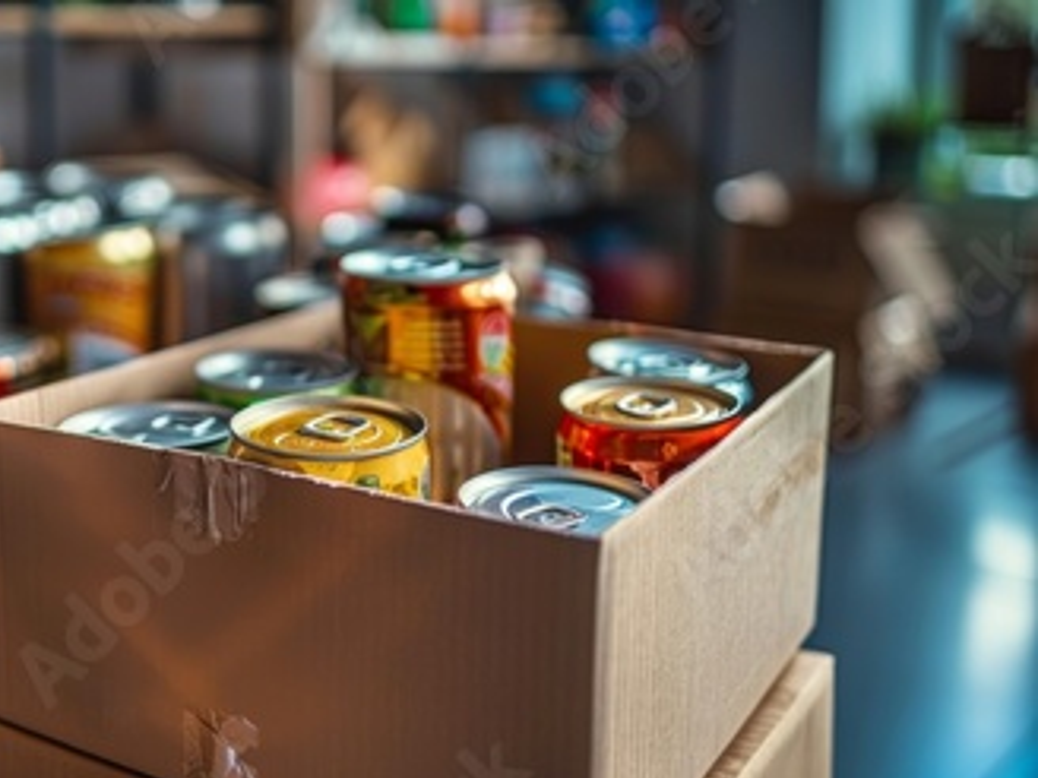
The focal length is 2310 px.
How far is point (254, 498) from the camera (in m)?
0.737
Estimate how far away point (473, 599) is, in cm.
70.2
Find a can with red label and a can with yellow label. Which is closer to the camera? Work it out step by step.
Can with red label: pixel (435, 333), depth ~ 85.5 cm
Can with yellow label: pixel (337, 441), depth ~ 77.5 cm
Depths: 77.5 < 85.5
Closer: can with yellow label
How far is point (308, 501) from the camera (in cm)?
72.5
